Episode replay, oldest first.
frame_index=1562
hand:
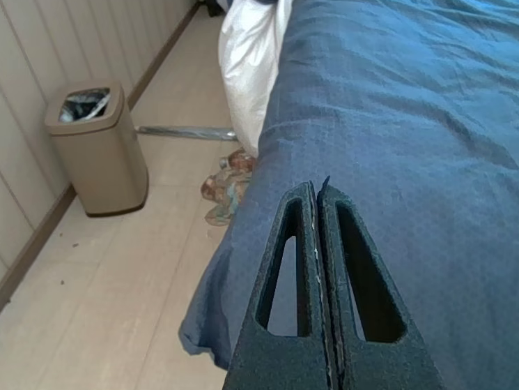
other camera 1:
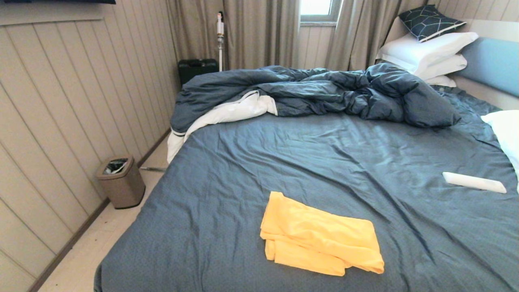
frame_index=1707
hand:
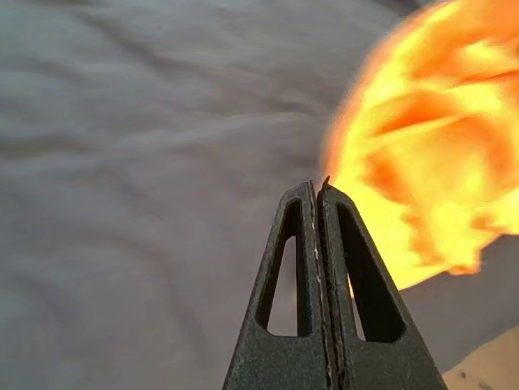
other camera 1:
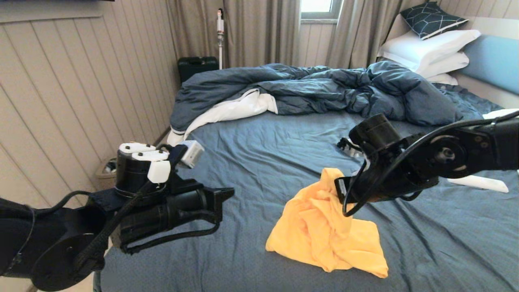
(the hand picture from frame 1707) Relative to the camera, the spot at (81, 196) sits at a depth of eleven inches.
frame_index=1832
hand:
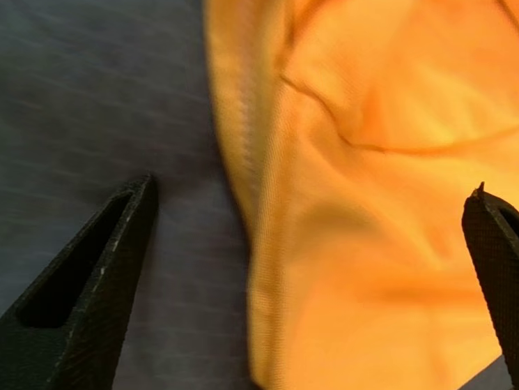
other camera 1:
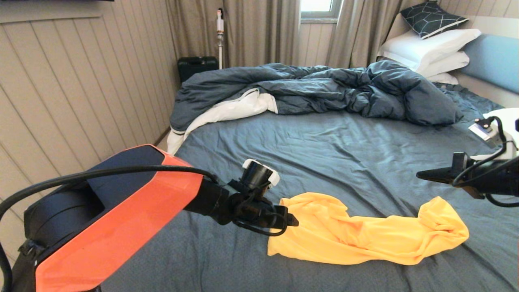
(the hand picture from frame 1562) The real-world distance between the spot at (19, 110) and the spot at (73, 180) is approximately eight inches.
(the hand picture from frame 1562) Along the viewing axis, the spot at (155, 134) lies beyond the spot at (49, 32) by twelve inches.
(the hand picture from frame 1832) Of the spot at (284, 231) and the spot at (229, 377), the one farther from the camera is the spot at (229, 377).
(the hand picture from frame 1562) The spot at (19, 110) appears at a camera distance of forty-three inches.
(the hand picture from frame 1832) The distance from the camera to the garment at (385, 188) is five inches.
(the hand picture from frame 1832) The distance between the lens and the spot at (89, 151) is four inches.
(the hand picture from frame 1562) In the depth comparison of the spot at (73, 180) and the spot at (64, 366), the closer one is the spot at (64, 366).
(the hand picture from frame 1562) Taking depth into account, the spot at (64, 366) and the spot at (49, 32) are thirty-two inches apart.
